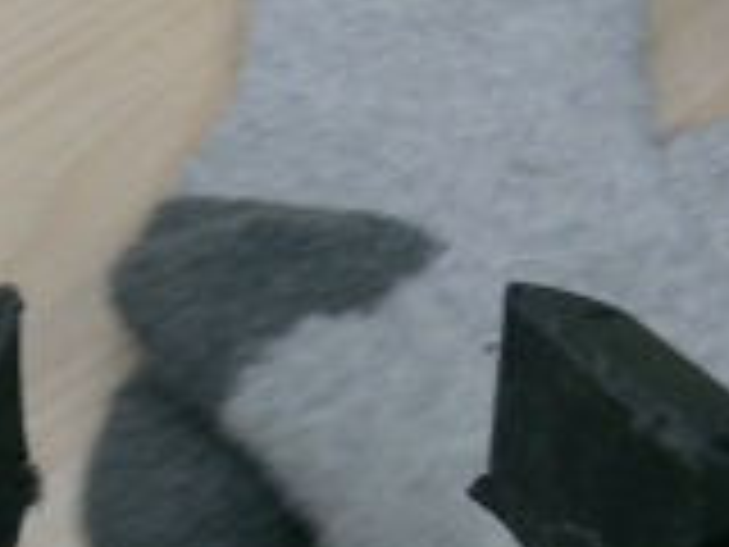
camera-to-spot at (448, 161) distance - 207 millimeters.
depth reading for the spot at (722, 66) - 238 millimeters.
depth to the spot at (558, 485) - 94 millimeters.
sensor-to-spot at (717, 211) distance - 207 millimeters.
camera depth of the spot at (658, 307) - 190 millimeters.
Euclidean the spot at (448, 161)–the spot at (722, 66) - 73 millimeters.
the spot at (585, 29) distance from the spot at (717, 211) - 52 millimeters.
